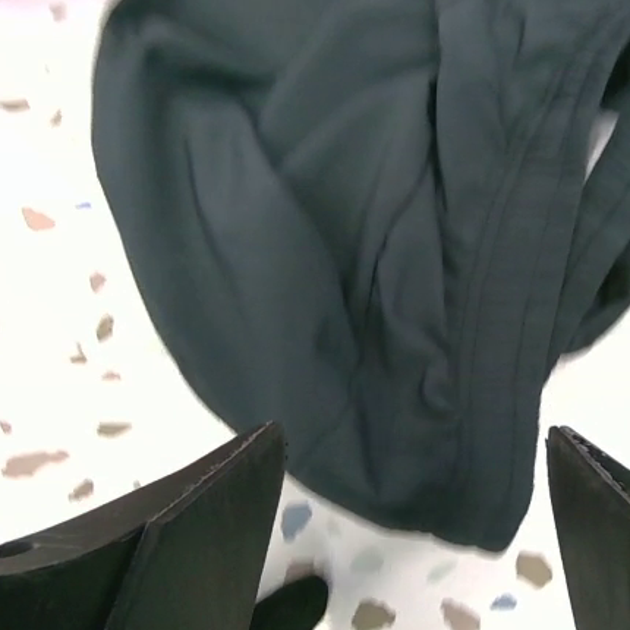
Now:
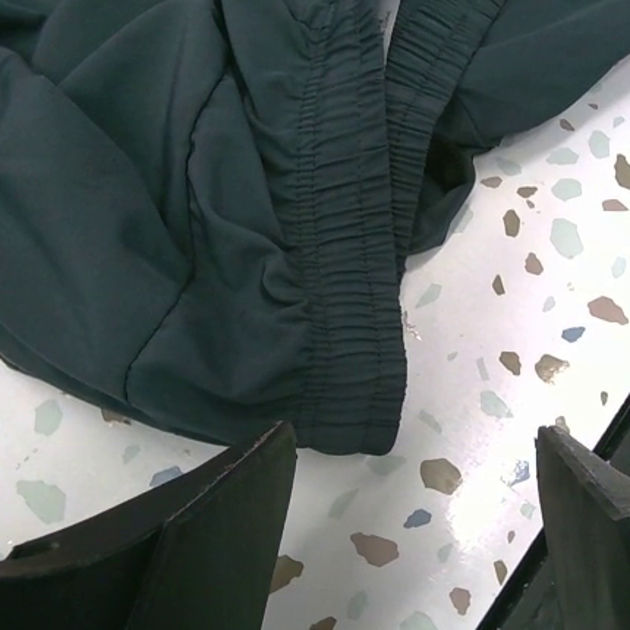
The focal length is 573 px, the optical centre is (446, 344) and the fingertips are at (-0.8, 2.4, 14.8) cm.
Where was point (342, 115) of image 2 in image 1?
[528, 227]
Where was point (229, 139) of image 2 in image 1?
[419, 242]
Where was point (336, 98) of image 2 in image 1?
[525, 209]
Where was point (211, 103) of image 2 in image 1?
[409, 204]
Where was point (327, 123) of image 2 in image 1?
[511, 232]
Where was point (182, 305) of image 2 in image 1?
[352, 404]
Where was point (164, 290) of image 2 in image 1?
[340, 389]
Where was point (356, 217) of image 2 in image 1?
[517, 334]
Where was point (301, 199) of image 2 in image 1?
[469, 304]
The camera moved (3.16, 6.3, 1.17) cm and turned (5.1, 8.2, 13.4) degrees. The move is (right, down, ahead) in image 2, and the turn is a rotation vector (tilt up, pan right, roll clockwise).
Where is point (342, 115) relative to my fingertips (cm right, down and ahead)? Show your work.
Same point in image 1: (528, 227)
Lens distortion: small
Corrected for the turn = (528, 227) rotated by (-5.1, -8.2, -13.4) degrees = (423, 274)
Shift in y = 274 - 115 = 159 px
Pixels from centre = 274 - 344 = -70 px
Depth = (focal length · move down - pixels from centre · move ahead) / shift = (573 · 6.3 - (-70) · 1.17) / 159 = (3609.9 - (-81.9)) / 159 = 3691.8 / 159 = 23.2 cm
Right of the camera = (x - centre x) · depth / focal length = (342 - 446) · 23.2 / 573 = -4.2 cm
Down from the camera = (y - centre y) · depth / focal length = (115 - 344) · 23.2 / 573 = -9.3 cm
From the fingertips = (right, down, depth) - fingertips = (-4.2, -9.3, 23.2) - (-0.8, 2.4, 14.8) = (-3.4, -11.7, 8.4) cm
Between the fingers? no
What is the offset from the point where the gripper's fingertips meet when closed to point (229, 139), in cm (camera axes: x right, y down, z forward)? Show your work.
Same point in image 1: (419, 242)
Lens distortion: small
Corrected for the turn = (419, 242) rotated by (-5.1, -8.2, -13.4) degrees = (320, 311)
Shift in y = 311 - 139 = 172 px
Pixels from centre = 311 - 344 = -33 px
Depth = (focal length · move down - pixels from centre · move ahead) / shift = (573 · 6.3 - (-33) · 1.17) / 172 = (3609.9 - (-38.61)) / 172 = 3648.51 / 172 = 21.2 cm
Right of the camera = (x - centre x) · depth / focal length = (229 - 446) · 21.2 / 573 = -8.0 cm
Down from the camera = (y - centre y) · depth / focal length = (139 - 344) · 21.2 / 573 = -7.6 cm
From the fingertips = (right, down, depth) - fingertips = (-8.0, -7.6, 21.2) - (-0.8, 2.4, 14.8) = (-7.2, -10.0, 6.4) cm
Between the fingers? no
